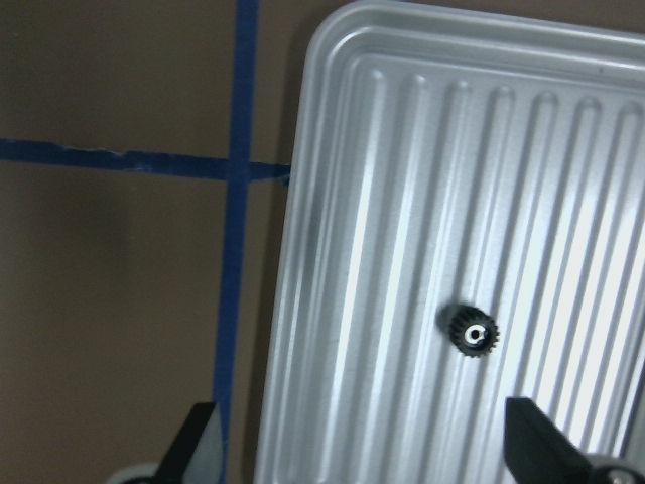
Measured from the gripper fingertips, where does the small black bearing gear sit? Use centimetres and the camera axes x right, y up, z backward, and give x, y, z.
(5.8, 1.7, -6.0)
